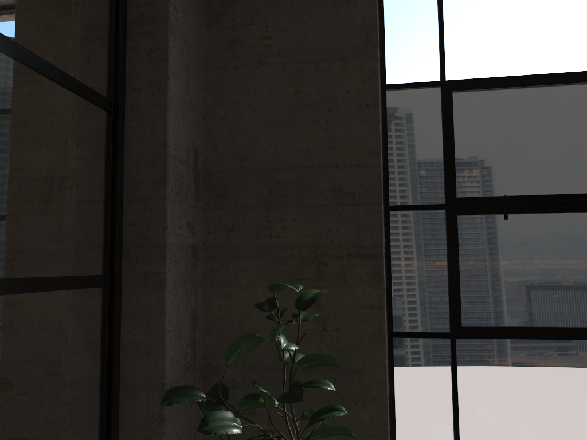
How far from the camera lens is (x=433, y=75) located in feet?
8.46

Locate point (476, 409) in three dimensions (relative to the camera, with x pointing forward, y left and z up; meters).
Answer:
(2.41, -0.87, -0.90)

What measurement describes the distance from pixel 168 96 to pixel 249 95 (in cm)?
52

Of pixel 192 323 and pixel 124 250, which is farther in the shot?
pixel 192 323

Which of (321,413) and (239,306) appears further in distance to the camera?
(239,306)

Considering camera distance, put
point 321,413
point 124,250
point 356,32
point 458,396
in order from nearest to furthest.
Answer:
point 321,413, point 124,250, point 458,396, point 356,32

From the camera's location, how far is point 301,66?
2.62 meters

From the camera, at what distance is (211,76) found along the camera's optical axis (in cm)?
270

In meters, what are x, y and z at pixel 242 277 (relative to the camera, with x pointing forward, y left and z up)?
(2.58, 0.26, -0.29)

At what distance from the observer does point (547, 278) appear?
2406 mm

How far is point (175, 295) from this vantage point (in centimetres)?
227

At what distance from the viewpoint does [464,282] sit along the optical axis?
2468 mm

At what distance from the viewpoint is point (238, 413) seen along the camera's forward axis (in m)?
1.92

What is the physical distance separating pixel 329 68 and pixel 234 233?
97 cm

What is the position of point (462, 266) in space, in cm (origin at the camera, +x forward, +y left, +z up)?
(247, -82, -23)

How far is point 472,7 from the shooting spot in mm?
2577

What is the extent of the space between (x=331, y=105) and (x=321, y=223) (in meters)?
0.60

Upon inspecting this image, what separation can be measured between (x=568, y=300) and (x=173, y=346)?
183 cm

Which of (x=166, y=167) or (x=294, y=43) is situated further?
(x=294, y=43)

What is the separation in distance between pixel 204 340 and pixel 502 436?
1.50 meters

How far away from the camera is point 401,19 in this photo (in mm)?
2630

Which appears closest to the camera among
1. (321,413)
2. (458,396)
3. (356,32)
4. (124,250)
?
(321,413)

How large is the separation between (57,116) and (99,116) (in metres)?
0.29
